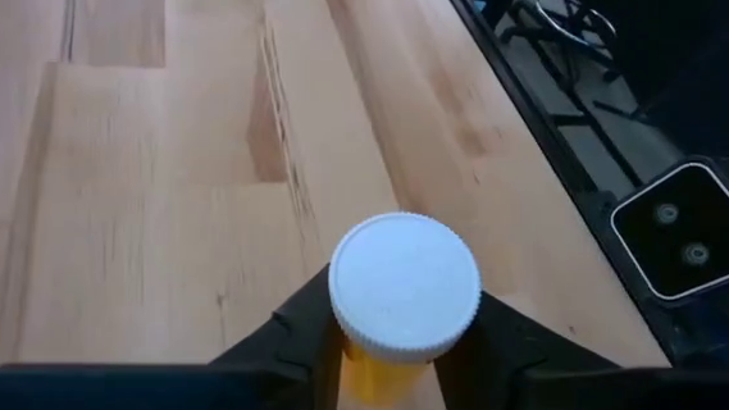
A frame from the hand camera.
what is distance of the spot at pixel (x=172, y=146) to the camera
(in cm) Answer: 15.8
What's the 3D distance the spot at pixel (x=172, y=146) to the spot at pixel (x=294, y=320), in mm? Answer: 115
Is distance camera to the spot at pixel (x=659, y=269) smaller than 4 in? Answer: No.
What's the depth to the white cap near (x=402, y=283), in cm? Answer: 7.2
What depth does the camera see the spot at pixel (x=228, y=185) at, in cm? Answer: 15.6
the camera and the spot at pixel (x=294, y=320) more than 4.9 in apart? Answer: No.
